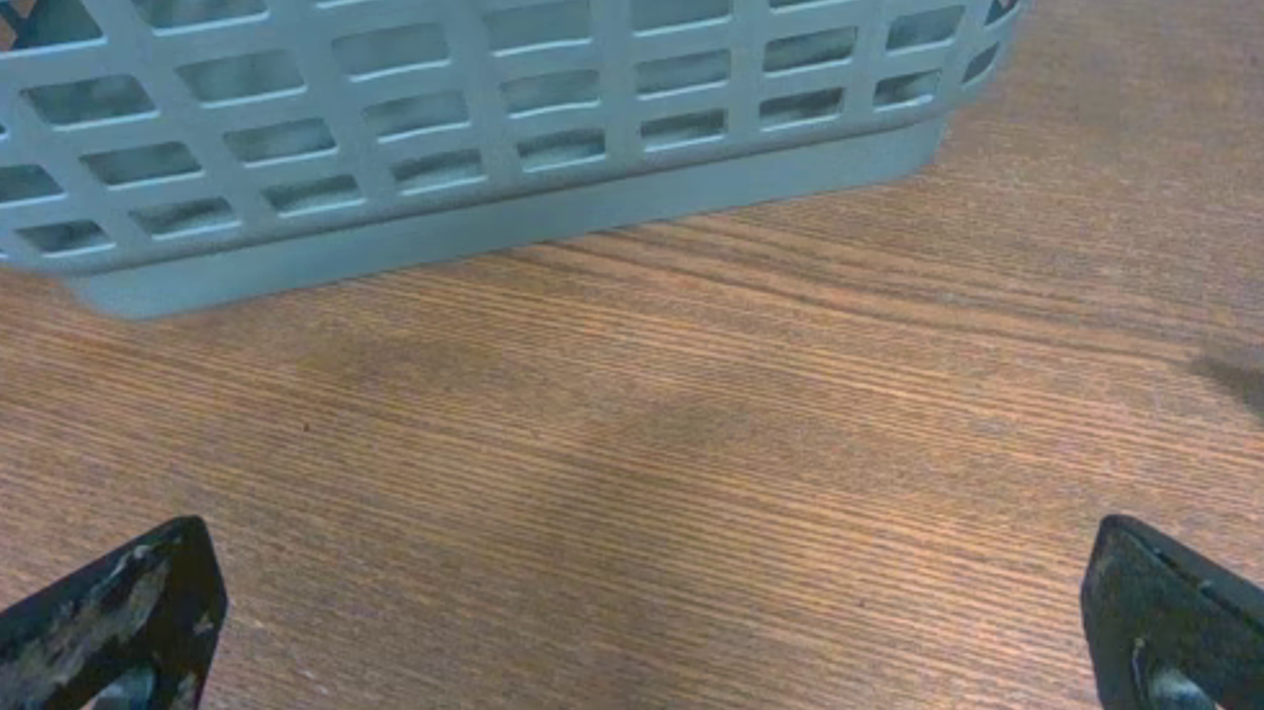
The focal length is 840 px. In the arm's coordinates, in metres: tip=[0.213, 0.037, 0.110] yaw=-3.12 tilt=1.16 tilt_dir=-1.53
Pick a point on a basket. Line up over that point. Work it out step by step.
Basket: at (287, 39)
Going straight down, the gripper lands: below the picture
Offset right in the picture: about -0.090 m
Offset up in the picture: about 0.132 m
Picture right, in the arm's axes = (cos(yaw), sin(yaw)) = (cos(-3.12), sin(-3.12)) = (-1.000, -0.022)
Picture up, in the arm's axes = (-sin(yaw), cos(yaw)) = (0.022, -1.000)
Move = offset right * picture right + offset up * picture up = -0.090 * (-1.000, -0.022) + 0.132 * (0.022, -1.000) = (0.093, -0.130) m
New position = tip + move = (0.213, 0.037) + (0.093, -0.130) = (0.306, -0.093) m
Length of the move = sqrt(0.093^2 + (-0.130)^2) = 0.160 m
Lined up already (within 0.02 m)? 0.160 >= 0.02, so no
